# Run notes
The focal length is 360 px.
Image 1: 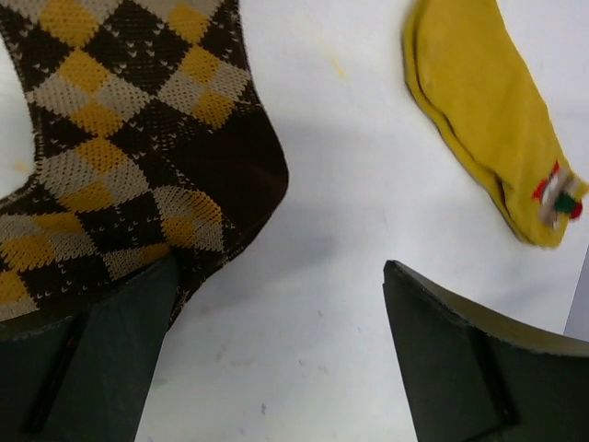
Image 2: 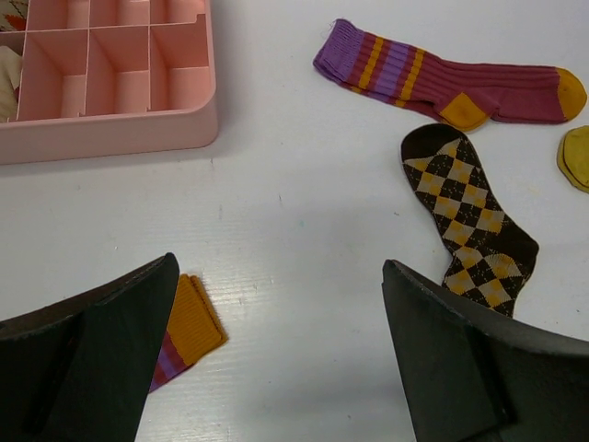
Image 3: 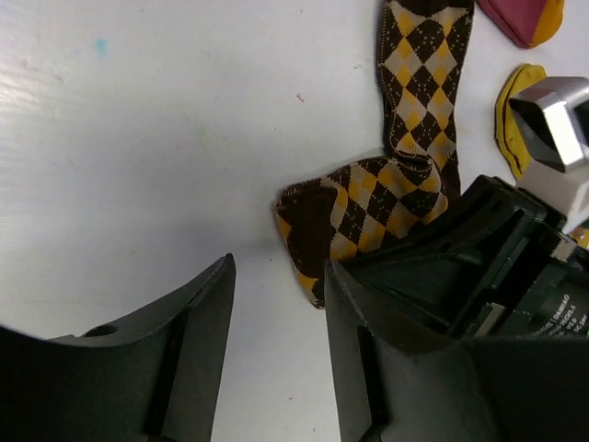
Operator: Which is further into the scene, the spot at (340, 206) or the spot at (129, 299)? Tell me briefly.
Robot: It would be the spot at (340, 206).
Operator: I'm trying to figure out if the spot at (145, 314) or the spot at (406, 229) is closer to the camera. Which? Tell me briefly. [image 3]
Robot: the spot at (145, 314)
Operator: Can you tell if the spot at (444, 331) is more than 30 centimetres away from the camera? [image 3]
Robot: no
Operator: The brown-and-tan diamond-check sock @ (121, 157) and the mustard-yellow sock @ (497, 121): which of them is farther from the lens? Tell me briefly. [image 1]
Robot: The more distant is the mustard-yellow sock.
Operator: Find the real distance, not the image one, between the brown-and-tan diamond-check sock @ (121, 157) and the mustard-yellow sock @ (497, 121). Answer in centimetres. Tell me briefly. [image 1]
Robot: Around 24.7 centimetres.
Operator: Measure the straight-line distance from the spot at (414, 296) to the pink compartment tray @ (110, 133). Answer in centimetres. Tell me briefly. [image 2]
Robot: I get 33.4 centimetres.
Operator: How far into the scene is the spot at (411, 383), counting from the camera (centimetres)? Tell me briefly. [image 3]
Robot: Maybe 4.9 centimetres.
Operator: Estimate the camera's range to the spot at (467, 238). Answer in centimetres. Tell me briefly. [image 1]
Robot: About 28.3 centimetres from the camera.
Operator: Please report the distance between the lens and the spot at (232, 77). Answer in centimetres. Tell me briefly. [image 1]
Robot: Around 14.1 centimetres.
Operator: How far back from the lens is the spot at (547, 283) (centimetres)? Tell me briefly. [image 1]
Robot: Its depth is about 39.7 centimetres.
